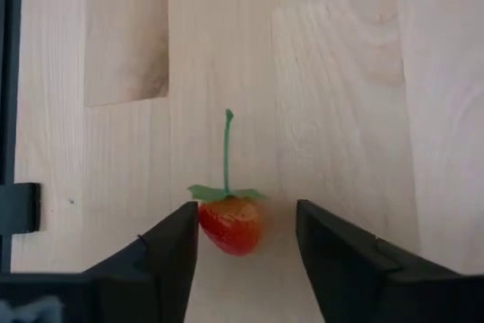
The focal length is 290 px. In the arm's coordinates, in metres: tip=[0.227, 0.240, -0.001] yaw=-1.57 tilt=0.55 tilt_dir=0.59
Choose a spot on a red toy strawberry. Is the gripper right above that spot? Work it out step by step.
Red toy strawberry: at (229, 210)
Spot straight below the gripper: (245, 211)
Offset right in the image ≈ -0.005 m
Offset up in the image ≈ 0.000 m
Image right, in the arm's axes = (cos(yaw), sin(yaw)) = (cos(-1.57), sin(-1.57)) = (0.001, -1.000)
Image up, in the arm's axes = (-sin(yaw), cos(yaw)) = (1.000, 0.001)
Move = offset right × image right + offset up × image up = -0.005 × (0.001, -1.000) + 0.000 × (1.000, 0.001) = (0.000, 0.005) m
Goal = tip + move = (0.227, 0.240) + (0.000, 0.005) = (0.227, 0.245) m
Length of the move = √(0.000² + 0.005²) = 0.005 m
Lined up (within 0.02 m)? 0.005 < 0.02, so yes
